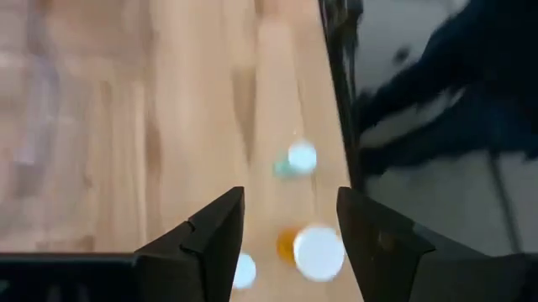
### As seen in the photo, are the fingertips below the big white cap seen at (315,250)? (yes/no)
No

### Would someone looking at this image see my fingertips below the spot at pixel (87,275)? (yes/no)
No

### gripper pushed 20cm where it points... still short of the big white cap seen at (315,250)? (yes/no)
No

